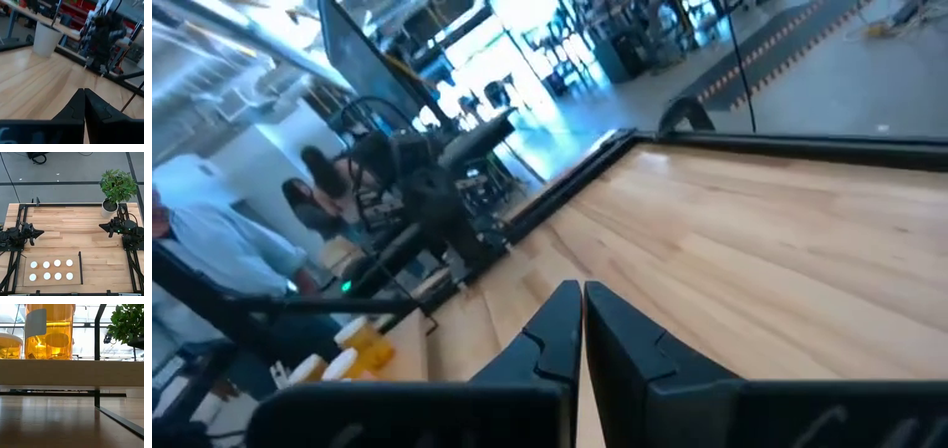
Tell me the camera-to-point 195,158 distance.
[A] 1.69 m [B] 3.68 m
B
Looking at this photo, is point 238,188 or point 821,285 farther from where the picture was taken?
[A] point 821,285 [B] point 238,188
B
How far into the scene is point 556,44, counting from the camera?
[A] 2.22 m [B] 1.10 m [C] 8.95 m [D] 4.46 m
D
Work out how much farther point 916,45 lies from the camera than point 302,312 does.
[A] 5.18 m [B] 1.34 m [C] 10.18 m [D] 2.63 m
B
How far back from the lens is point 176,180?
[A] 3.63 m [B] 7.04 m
A
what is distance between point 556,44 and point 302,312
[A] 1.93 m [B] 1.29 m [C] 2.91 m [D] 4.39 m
D
